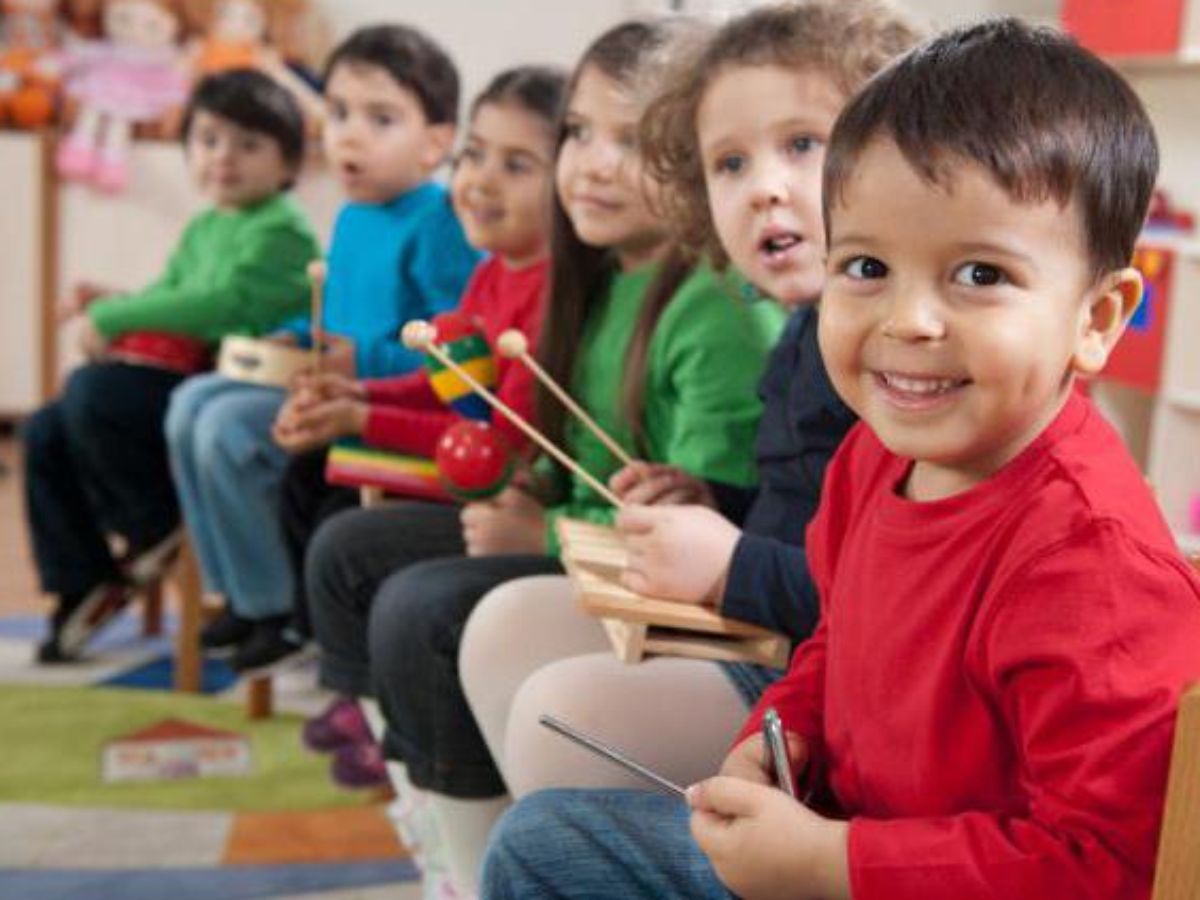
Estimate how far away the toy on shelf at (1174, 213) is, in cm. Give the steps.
Edges: (1147, 218), (1196, 218)
Physical span ≈ 11.8 cm
Span in the image = 1196 − 1147 = 49 px
Focal length ≈ 1490 px
Distance = focal length × physical span ÷ span in the image = 1490 × 11.8 ÷ 49 = 358.8 cm
